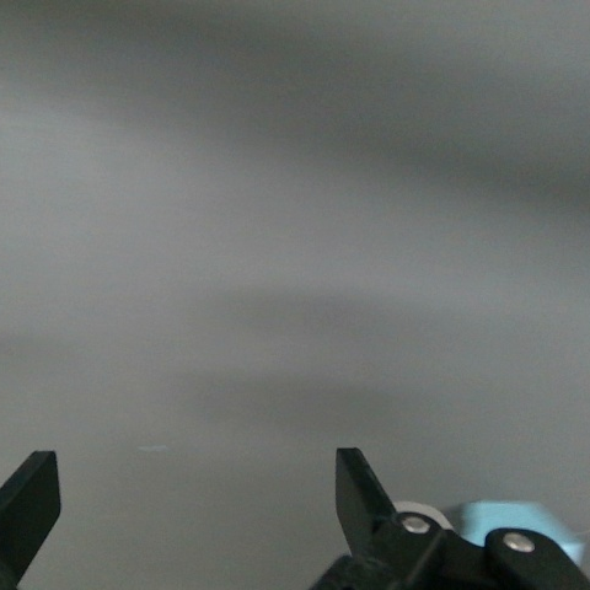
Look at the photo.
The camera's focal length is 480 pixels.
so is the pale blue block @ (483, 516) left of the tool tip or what No
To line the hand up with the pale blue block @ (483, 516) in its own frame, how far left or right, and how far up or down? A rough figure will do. 0.25m right; 0.17m down
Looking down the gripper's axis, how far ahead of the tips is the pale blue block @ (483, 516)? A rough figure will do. 0.27m
